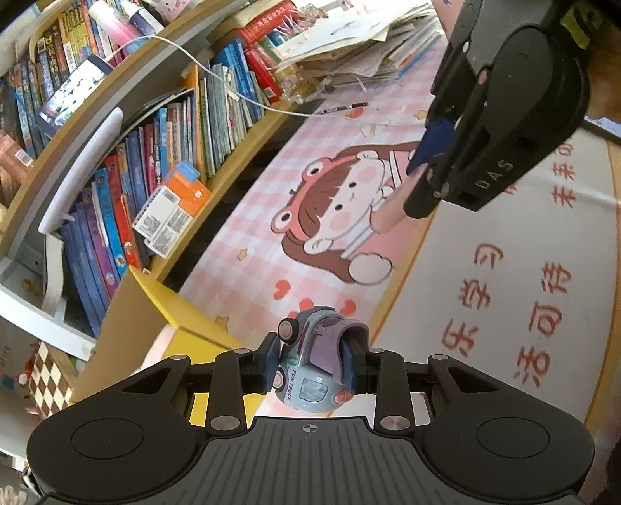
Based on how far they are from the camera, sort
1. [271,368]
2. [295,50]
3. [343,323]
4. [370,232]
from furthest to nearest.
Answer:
[295,50] → [370,232] → [343,323] → [271,368]

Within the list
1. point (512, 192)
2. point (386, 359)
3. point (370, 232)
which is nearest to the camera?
point (386, 359)

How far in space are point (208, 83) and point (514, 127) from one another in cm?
57.3

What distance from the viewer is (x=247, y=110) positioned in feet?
1.78

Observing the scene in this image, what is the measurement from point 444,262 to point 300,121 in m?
0.51

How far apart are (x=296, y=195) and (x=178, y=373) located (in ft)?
1.15

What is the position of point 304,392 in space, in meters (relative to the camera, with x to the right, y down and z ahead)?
(-0.004, 0.064, 0.138)

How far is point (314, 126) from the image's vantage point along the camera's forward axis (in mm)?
495

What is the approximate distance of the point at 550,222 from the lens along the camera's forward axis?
0.608ft

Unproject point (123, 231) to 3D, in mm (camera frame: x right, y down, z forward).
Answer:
(-338, -66, 437)

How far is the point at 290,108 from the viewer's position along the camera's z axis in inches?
20.53

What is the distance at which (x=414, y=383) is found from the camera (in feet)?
0.30

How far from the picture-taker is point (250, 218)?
1.446ft

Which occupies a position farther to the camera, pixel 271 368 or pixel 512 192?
pixel 512 192

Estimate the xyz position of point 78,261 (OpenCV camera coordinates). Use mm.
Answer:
(-414, -12, 391)

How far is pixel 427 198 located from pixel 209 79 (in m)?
0.52

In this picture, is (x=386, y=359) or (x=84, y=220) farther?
(x=84, y=220)

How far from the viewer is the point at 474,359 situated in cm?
17.8

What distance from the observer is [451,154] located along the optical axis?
0.371 ft

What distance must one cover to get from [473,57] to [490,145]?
62 mm

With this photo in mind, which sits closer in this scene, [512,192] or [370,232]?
[512,192]

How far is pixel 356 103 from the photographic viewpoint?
462 millimetres

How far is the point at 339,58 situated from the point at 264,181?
0.932ft
